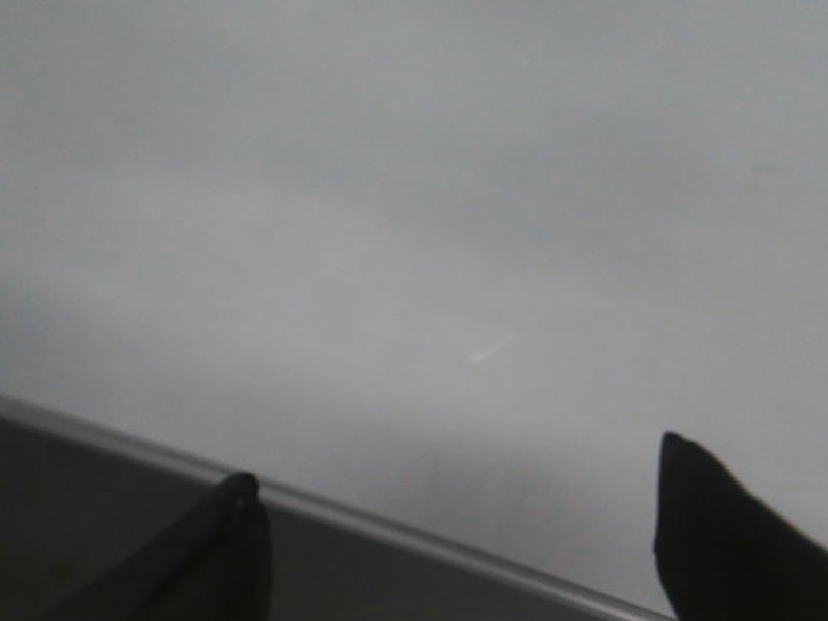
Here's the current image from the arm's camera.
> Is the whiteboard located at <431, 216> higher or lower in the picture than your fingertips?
Higher.
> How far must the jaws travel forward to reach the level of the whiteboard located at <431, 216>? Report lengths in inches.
8.0in.
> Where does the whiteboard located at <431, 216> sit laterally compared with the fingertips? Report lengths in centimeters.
1.4cm left.
